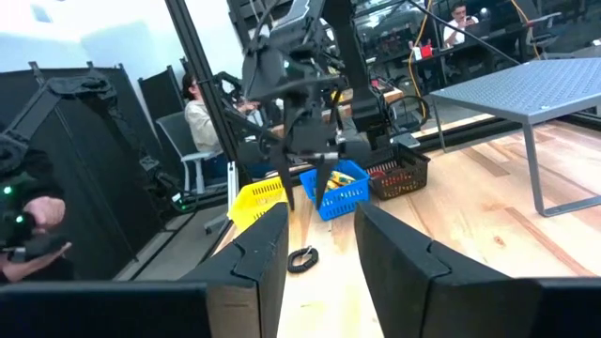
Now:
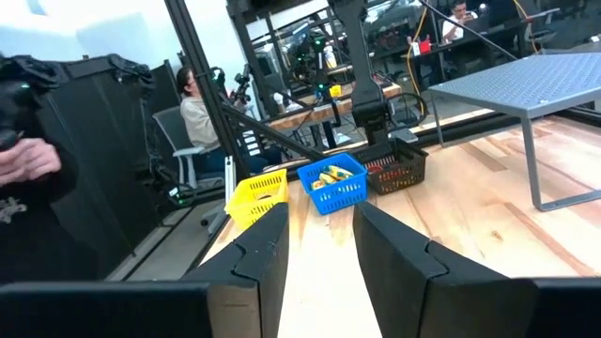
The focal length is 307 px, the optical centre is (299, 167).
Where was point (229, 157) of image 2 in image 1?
[232, 162]
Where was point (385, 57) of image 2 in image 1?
[387, 62]
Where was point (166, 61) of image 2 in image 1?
[169, 67]
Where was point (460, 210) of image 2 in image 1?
[463, 216]
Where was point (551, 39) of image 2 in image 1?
[553, 43]
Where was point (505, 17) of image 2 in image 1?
[506, 21]
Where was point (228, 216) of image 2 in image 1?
[231, 222]
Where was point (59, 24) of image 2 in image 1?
[64, 32]
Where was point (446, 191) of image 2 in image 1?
[448, 196]
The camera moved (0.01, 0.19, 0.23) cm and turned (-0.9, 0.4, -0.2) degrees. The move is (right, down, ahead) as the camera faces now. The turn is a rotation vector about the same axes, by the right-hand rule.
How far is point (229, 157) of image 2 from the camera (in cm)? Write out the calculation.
In image 1: (232, 162)
Lens distortion: small
Corrected for the turn = (232, 162) rotated by (0.9, -0.4, 0.2) degrees = (230, 157)
Shift in x = 230 − 229 = 1 px, too small to triangulate
Depth ≈ 77.0 cm
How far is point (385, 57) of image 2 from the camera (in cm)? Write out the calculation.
In image 1: (387, 62)
Lens distortion: small
Corrected for the turn = (387, 62) rotated by (0.9, -0.4, 0.2) degrees = (386, 57)
Shift in x = 386 − 385 = 1 px, too small to triangulate
Depth ≈ 366.1 cm
